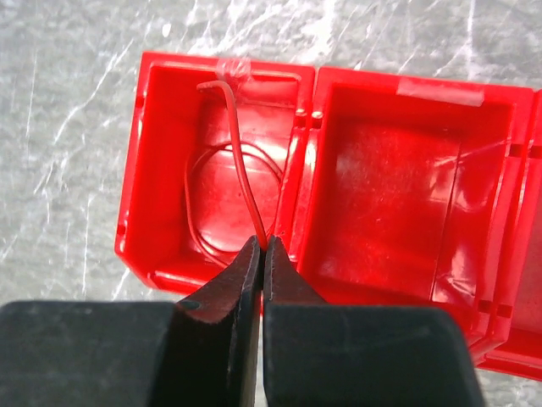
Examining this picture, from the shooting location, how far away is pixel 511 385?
0.839ft

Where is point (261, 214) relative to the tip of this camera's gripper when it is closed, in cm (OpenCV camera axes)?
(-0.9, -0.8, 14.1)

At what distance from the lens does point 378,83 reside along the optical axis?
194 millimetres

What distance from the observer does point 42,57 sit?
333 mm

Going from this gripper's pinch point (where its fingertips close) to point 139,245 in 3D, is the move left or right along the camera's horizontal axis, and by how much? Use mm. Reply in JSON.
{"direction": "left", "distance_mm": 96}

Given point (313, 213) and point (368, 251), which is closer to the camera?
point (313, 213)

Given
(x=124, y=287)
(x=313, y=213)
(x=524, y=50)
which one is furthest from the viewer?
(x=124, y=287)

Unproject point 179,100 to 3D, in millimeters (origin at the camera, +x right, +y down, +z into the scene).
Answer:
(-75, -78, 254)

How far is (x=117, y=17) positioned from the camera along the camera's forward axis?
1.032 feet

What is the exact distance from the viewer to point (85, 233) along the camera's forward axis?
32.8cm

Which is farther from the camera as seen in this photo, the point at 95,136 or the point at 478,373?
the point at 95,136

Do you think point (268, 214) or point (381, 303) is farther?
point (268, 214)

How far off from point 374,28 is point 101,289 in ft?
1.134

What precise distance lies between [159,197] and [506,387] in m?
0.308

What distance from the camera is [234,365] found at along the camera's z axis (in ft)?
0.190

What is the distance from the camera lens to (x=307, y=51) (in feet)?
0.918

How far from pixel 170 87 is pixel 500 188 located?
0.221 m

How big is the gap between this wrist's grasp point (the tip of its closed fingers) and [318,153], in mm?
77

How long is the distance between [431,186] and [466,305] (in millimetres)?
97

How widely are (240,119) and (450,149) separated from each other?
6.83 inches

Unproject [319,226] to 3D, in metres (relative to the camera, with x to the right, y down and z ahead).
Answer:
(0.035, 0.021, 0.275)

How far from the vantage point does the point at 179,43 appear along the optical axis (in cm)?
30.3

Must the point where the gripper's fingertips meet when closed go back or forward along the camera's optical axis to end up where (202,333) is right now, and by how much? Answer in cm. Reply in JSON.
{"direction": "back", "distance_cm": 10.5}

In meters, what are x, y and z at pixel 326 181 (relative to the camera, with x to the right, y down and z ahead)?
(0.040, -0.016, 0.272)

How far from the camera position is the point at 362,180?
0.892 feet

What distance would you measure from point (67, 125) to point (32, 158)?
2.11 inches

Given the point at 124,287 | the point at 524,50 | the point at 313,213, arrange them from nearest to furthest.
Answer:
1. the point at 313,213
2. the point at 524,50
3. the point at 124,287
